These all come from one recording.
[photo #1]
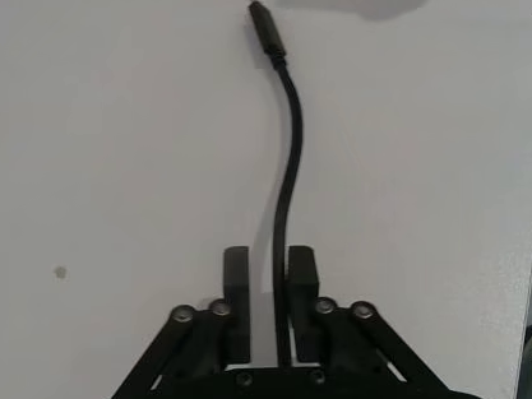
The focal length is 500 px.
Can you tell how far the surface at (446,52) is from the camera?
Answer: approximately 0.228 m
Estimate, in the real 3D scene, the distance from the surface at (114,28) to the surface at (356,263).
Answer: approximately 0.178 m
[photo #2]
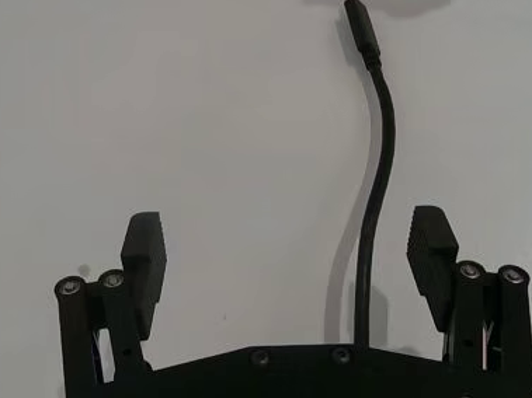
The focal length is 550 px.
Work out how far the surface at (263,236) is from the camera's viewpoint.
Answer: approximately 0.258 m
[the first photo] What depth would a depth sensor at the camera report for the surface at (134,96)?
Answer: approximately 0.246 m
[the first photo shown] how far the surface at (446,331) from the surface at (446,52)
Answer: approximately 0.124 m
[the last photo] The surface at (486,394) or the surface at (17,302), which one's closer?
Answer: the surface at (486,394)
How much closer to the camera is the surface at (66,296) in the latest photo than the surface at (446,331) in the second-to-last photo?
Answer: 0.030 m
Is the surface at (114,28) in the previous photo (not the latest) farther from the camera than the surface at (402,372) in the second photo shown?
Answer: yes
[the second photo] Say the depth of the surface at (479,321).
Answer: approximately 0.138 m
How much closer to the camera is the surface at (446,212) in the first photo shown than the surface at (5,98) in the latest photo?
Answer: 0.134 m
